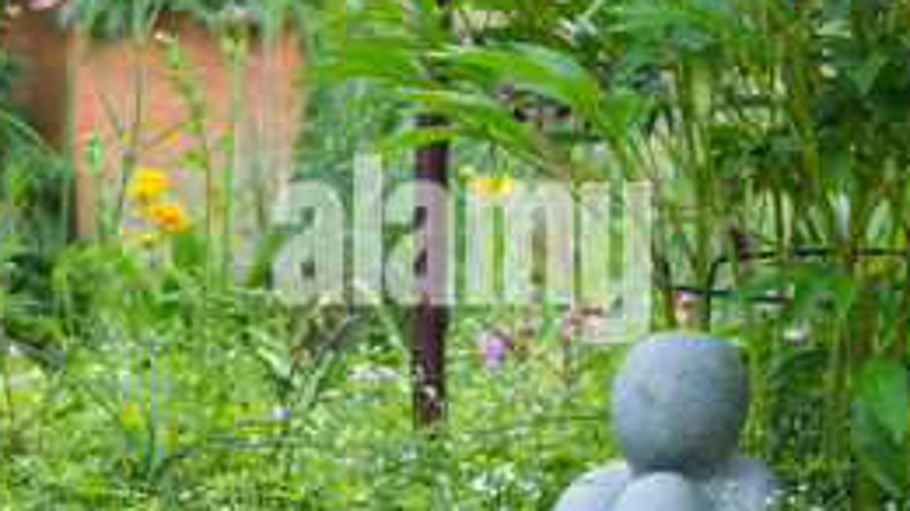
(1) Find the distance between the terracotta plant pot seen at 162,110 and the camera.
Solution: approx. 2.67 meters
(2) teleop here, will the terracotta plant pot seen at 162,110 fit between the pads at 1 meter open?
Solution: yes
